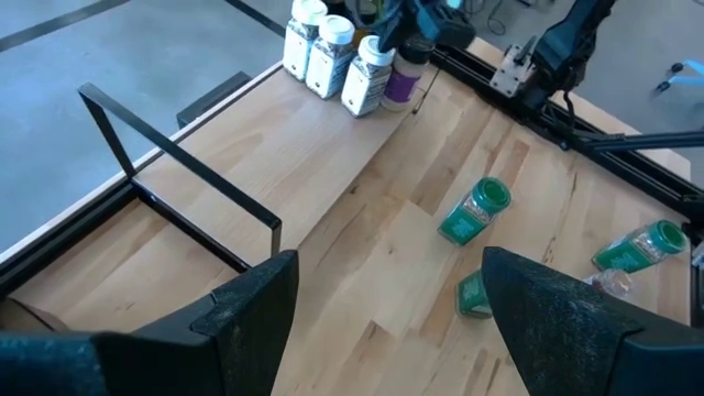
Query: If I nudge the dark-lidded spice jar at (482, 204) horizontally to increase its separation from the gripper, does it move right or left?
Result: right
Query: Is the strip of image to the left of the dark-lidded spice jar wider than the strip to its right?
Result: yes
